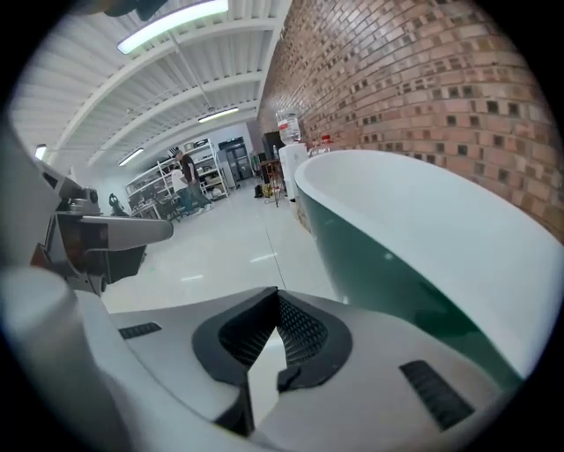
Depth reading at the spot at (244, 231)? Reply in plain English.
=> The spot at (244, 231) has a depth from the camera of 1.65 meters.
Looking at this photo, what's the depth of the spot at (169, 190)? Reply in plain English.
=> Measured from the camera, the spot at (169, 190) is 3.88 meters away.
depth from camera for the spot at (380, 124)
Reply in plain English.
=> The range from the camera to the spot at (380, 124) is 0.58 meters.
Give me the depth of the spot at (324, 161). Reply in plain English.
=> In this image, the depth of the spot at (324, 161) is roughly 0.55 meters.
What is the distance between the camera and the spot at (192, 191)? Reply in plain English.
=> From the viewpoint of this photo, the spot at (192, 191) is 3.14 meters away.
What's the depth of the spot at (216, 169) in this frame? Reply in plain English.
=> In camera coordinates, the spot at (216, 169) has a depth of 4.00 meters.
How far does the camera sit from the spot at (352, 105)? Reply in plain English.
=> The camera's distance to the spot at (352, 105) comes out to 0.70 meters.
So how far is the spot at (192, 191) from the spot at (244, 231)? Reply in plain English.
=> Between the spot at (192, 191) and the spot at (244, 231), the distance is 2.56 meters.
